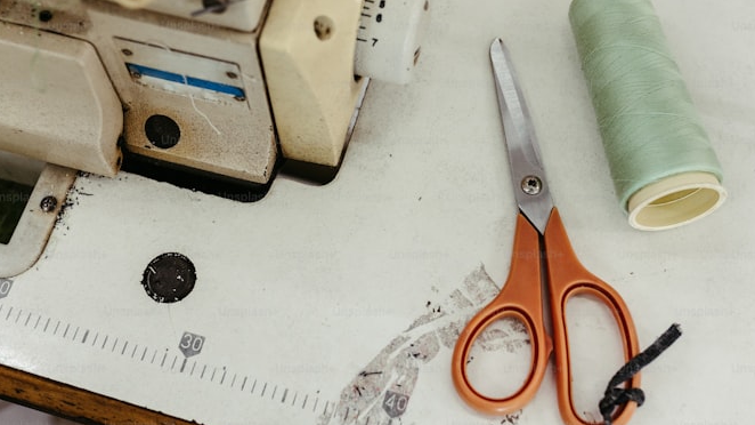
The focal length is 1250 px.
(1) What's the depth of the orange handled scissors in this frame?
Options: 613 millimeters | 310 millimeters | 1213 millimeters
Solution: 613 millimeters
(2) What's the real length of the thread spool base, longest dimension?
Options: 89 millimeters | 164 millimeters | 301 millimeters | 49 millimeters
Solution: 49 millimeters
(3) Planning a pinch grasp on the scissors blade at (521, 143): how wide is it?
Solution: 16 millimeters.
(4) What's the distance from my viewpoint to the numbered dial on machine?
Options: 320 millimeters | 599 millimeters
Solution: 599 millimeters
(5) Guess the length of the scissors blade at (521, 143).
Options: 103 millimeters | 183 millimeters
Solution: 103 millimeters
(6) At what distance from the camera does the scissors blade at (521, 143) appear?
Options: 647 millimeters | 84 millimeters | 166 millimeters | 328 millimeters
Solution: 647 millimeters
